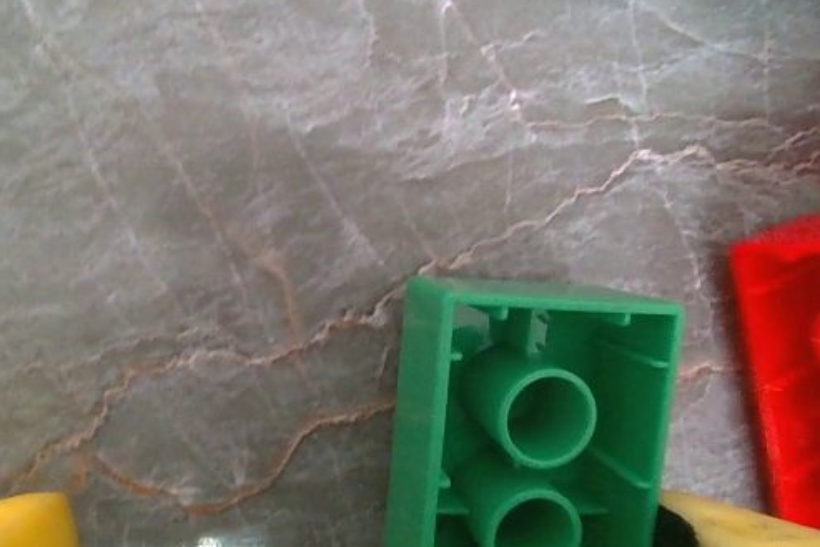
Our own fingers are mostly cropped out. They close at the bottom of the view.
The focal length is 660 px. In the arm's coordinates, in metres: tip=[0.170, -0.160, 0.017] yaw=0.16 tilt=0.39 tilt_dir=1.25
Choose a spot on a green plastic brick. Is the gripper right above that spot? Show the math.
Green plastic brick: at (528, 501)
Spot straight below the gripper: (334, 500)
Gap right in the picture ≈ 0.025 m
Gap up in the picture ≈ 0.004 m
Picture right, in the arm's axes = (cos(yaw), sin(yaw)) = (cos(0.16), sin(0.16)) = (0.987, 0.159)
Picture up, in the arm's axes = (-sin(yaw), cos(yaw)) = (-0.159, 0.987)
Move = gap right × picture right + gap up × picture up = 0.025 × (0.987, 0.159) + 0.004 × (-0.159, 0.987) = (0.024, 0.008) m
New position = tip + move = (0.170, -0.160) + (0.024, 0.008) = (0.194, -0.152) m
Length of the move = √(0.024² + 0.008²) = 0.025 m
Lined up (within 0.02 m)? 0.025 ≥ 0.02, so no
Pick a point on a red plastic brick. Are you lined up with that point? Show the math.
Red plastic brick: at (812, 368)
Spot straight below the gripper: (334, 500)
Gap right in the picture ≈ 0.074 m
Gap up in the picture ≈ 0.019 m
Picture right, in the arm's axes = (cos(yaw), sin(yaw)) = (cos(0.16), sin(0.16)) = (0.987, 0.159)
Picture up, in the arm's axes = (-sin(yaw), cos(yaw)) = (-0.159, 0.987)
Move = gap right × picture right + gap up × picture up = 0.074 × (0.987, 0.159) + 0.019 × (-0.159, 0.987) = (0.070, 0.031) m
New position = tip + move = (0.170, -0.160) + (0.070, 0.031) = (0.240, -0.129) m
Length of the move = √(0.070² + 0.031²) = 0.077 m
Lined up (within 0.02 m)? 0.077 ≥ 0.02, so no
